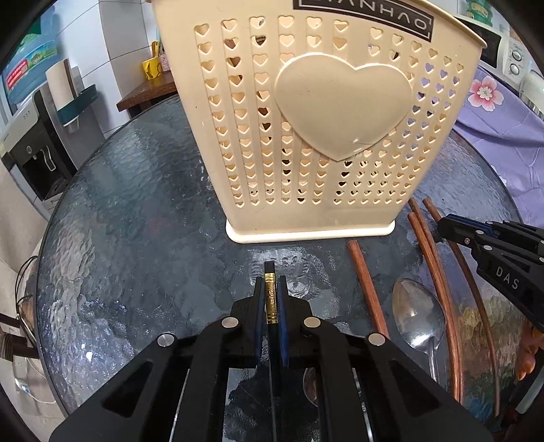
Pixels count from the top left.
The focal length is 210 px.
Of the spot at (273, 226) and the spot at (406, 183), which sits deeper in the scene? the spot at (273, 226)
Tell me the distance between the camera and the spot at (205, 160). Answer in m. ~0.092 m
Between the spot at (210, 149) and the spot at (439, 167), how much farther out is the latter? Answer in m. ~0.121 m
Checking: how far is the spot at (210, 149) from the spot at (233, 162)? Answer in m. ~0.012 m
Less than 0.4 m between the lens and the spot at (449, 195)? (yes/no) yes
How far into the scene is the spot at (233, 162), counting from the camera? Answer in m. ~0.092 m
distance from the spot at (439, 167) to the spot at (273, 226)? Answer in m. ~0.251 m
